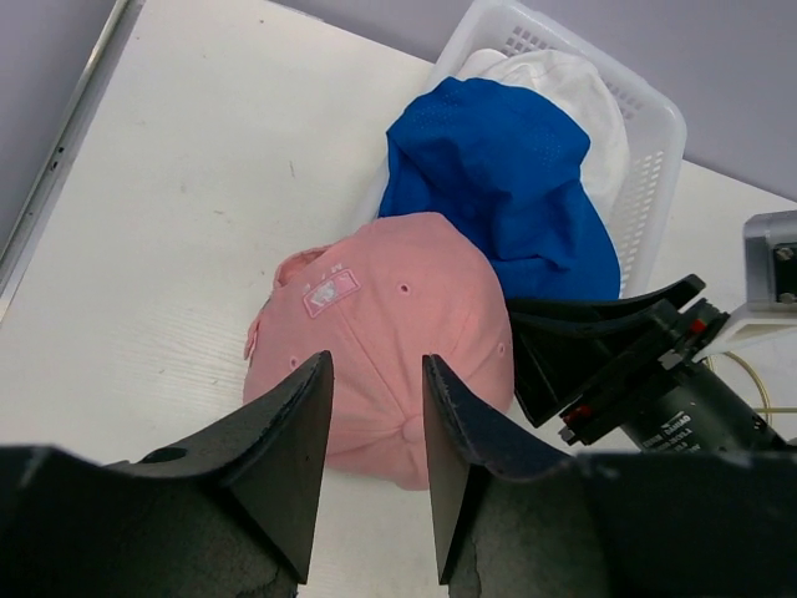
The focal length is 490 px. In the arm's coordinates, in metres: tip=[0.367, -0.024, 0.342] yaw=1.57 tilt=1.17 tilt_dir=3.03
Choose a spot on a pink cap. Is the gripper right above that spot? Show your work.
Pink cap: at (386, 298)
Going straight down, the gripper lands at: (302, 413)
Error right in the image: about 0.023 m
Error up in the image: about 0.047 m
Image right, in the arm's axes = (cos(yaw), sin(yaw)) = (cos(1.57), sin(1.57)) = (0.001, 1.000)
Image up, in the arm's axes = (-sin(yaw), cos(yaw)) = (-1.000, 0.001)
Move = error right * image right + error up * image up = 0.023 * (0.001, 1.000) + 0.047 * (-1.000, 0.001) = (-0.047, 0.023) m
New position = tip + move = (0.367, -0.024) + (-0.047, 0.023) = (0.320, -0.001) m
Length of the move = sqrt((-0.047)^2 + 0.023^2) = 0.052 m
Lined up (within 0.02 m)? 0.052 >= 0.02, so no
